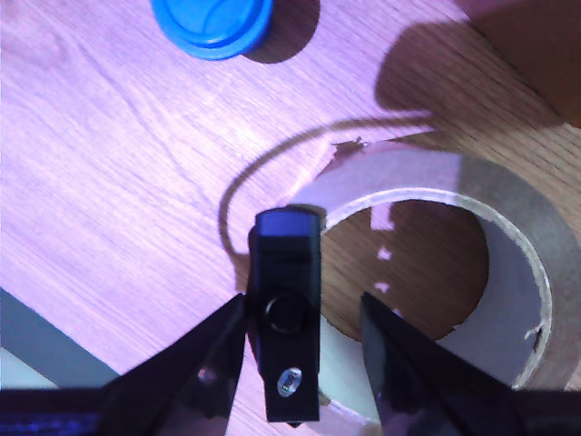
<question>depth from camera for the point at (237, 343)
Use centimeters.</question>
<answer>11.6 centimeters.</answer>
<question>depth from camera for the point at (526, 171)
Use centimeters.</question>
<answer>16.2 centimeters.</answer>
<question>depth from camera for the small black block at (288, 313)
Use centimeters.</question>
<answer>11.6 centimeters.</answer>
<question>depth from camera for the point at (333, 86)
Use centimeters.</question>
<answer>16.3 centimeters.</answer>
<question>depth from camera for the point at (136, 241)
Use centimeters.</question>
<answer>18.8 centimeters.</answer>
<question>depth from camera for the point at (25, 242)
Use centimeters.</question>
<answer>19.4 centimeters.</answer>
